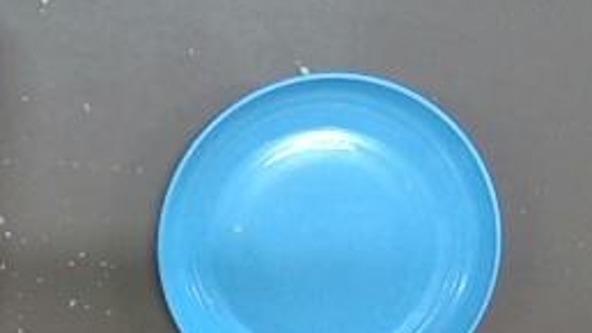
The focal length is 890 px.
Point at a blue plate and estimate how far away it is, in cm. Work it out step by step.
Pixel: (331, 242)
Edge pixels: (157, 243), (501, 243)
Apparent span = 501 - 157 = 344 px
Real span ≈ 19.9 cm
Depth = focal length * real span / apparent span = 890 * 19.9 / 344 = 51.5 cm
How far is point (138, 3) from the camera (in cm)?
51.2
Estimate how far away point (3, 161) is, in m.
0.525
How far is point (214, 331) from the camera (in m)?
0.532
